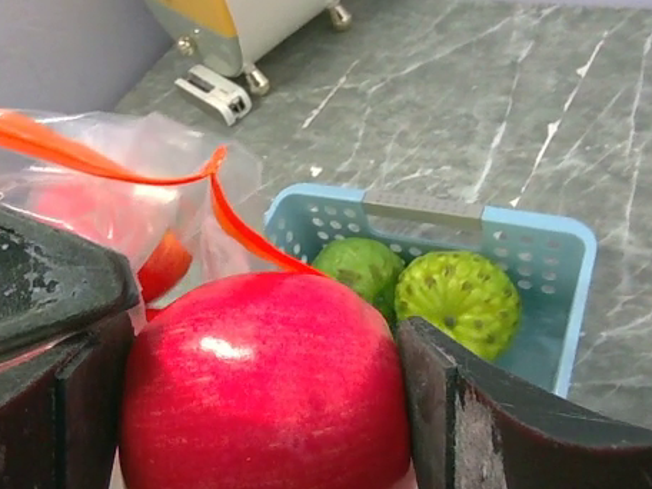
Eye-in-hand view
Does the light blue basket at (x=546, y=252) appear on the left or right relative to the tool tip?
Right

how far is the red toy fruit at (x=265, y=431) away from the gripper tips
4.4 centimeters

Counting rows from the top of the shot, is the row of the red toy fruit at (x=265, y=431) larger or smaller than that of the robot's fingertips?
Larger

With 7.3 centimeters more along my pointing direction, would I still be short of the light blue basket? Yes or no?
Yes

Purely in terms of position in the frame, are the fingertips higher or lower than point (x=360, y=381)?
Higher

